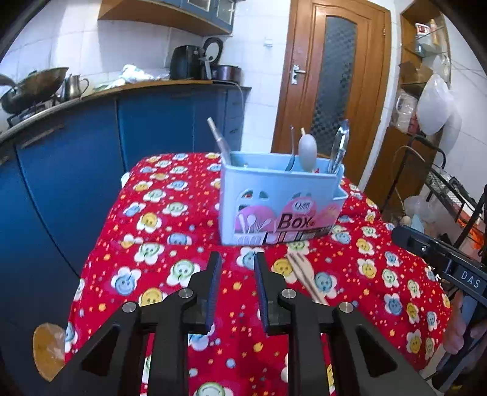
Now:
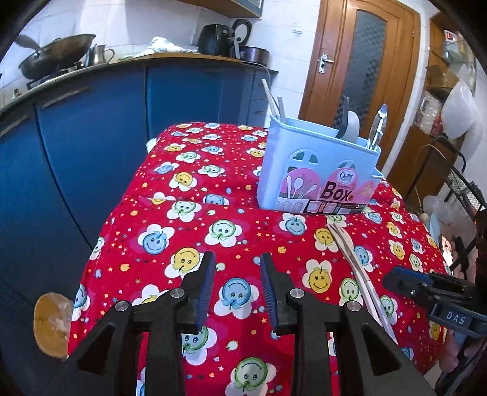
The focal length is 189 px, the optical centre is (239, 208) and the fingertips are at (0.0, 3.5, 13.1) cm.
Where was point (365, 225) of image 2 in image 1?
[331, 248]
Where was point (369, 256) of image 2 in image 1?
[333, 281]
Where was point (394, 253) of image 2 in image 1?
[363, 273]
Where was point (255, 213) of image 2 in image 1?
[214, 250]
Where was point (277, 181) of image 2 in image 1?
[230, 220]
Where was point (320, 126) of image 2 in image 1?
[273, 157]
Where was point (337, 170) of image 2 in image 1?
[292, 201]
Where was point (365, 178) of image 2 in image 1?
[324, 203]
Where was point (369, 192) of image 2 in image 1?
[333, 214]
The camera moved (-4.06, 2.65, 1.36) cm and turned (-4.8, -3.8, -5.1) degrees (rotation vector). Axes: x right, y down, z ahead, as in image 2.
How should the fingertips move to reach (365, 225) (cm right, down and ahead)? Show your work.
In image 1: (331, 248)
Lens distortion: too large to triangulate
Estimated depth ≈ 23.7 cm
Right of the camera ≈ 19.0 cm
Down from the camera ≈ 2.5 cm
Offset = (right, down, depth) − fingertips = (19.0, 2.5, 23.7) − (0.0, 3.5, 13.1) = (19.0, -1.0, 10.6) cm
Between the fingers? no
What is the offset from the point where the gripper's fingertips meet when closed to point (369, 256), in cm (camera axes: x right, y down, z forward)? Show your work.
In image 1: (333, 281)
Lens distortion: too large to triangulate
Estimated depth ≈ 19.4 cm
Right of the camera ≈ 16.7 cm
Down from the camera ≈ 6.1 cm
Offset = (right, down, depth) − fingertips = (16.7, 6.1, 19.4) − (0.0, 3.5, 13.1) = (16.7, 2.6, 6.3) cm
Between the fingers? no
